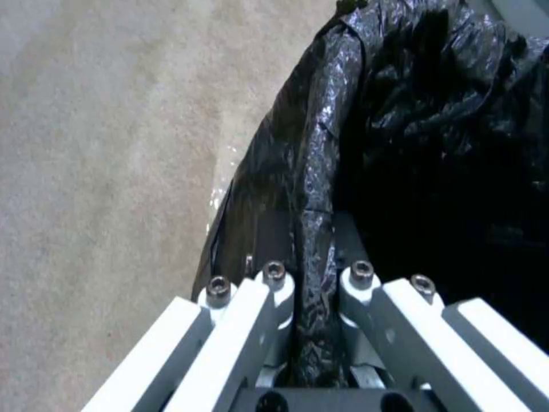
What is the distance between the camera and the crinkly black bag at pixel x=319, y=189?
=> ~10.2 cm.
Is the point at x=239, y=375 further back in the scene than the point at x=397, y=67? Return a boolean.
=> False
Is the point at x=242, y=310 less than 10 cm away from where the picture was taken? Return a boolean.
=> True
What's the distance to the point at x=400, y=147 from the camera position?
=> ~17.6 cm.
depth from camera for the point at x=27, y=263
=> ~33.5 cm.
Between the point at x=325, y=187 and the point at x=186, y=58, which is at greater depth?
=> The point at x=186, y=58.
